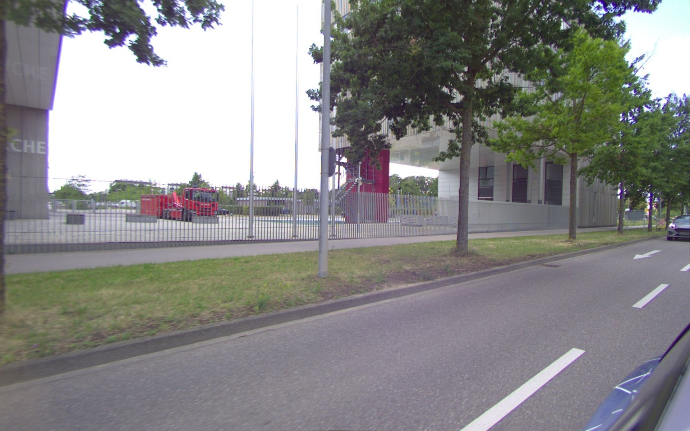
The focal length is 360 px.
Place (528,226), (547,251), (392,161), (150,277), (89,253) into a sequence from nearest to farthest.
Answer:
(150,277)
(89,253)
(547,251)
(528,226)
(392,161)

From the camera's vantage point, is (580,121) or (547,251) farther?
(580,121)

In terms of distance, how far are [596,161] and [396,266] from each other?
816 inches

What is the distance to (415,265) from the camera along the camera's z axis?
9.00m

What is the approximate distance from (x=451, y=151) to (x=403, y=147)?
20981 mm

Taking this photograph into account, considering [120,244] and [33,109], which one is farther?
[33,109]

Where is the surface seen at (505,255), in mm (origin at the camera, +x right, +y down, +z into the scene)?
(5009, 1285, 10831)

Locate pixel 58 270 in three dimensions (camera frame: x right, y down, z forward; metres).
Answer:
(-5.82, 1.17, 7.35)

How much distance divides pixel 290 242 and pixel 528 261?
27.7 feet

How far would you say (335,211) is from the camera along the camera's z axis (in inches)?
690

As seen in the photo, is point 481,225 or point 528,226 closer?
point 481,225

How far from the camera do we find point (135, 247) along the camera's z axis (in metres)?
11.0

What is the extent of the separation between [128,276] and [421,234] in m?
15.8

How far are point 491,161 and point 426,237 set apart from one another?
2779 cm

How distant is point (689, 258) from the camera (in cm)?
1224

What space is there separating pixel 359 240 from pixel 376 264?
6.80 meters

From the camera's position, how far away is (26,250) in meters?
9.42

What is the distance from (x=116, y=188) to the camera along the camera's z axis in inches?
419

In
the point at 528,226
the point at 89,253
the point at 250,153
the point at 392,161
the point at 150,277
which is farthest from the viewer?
the point at 392,161

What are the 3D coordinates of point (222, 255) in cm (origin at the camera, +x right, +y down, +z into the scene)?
(-338, 123, 1025)

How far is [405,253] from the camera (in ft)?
37.0

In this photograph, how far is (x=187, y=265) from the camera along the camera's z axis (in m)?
8.42

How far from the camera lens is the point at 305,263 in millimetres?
9268
